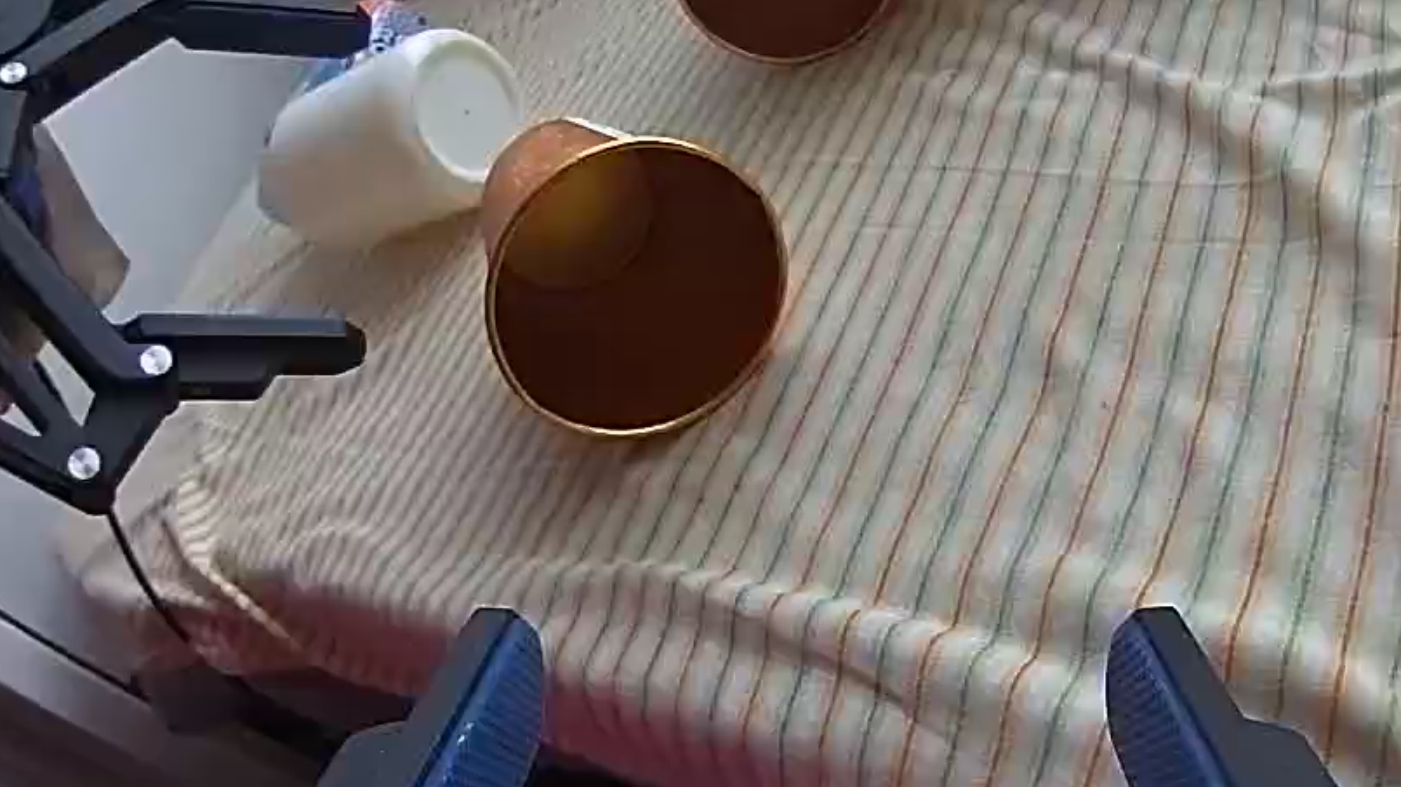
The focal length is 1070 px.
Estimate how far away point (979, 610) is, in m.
0.187
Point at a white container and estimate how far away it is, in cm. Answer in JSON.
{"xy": [388, 136], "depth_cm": 35.4}
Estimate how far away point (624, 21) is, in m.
0.437
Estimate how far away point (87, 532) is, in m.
0.450
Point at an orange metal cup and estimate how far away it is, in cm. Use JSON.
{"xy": [638, 270], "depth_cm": 27.6}
